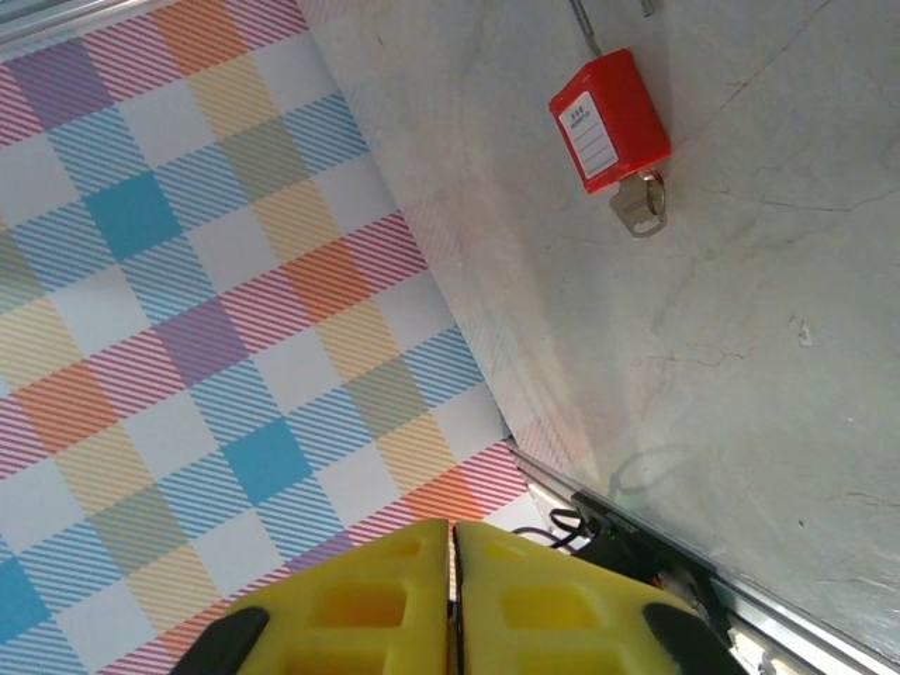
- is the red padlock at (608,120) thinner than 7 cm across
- yes
